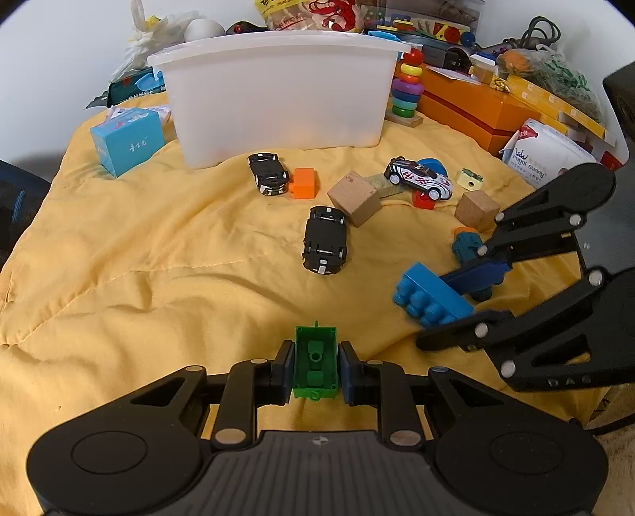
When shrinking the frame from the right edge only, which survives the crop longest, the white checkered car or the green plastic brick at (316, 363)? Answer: the green plastic brick
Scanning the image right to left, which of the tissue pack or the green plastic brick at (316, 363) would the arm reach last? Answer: the green plastic brick
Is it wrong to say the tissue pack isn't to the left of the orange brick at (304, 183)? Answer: no
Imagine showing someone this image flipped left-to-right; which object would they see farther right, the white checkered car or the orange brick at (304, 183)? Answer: the orange brick
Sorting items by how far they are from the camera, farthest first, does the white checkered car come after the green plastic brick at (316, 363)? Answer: no
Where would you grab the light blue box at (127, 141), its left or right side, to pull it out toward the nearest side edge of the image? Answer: left
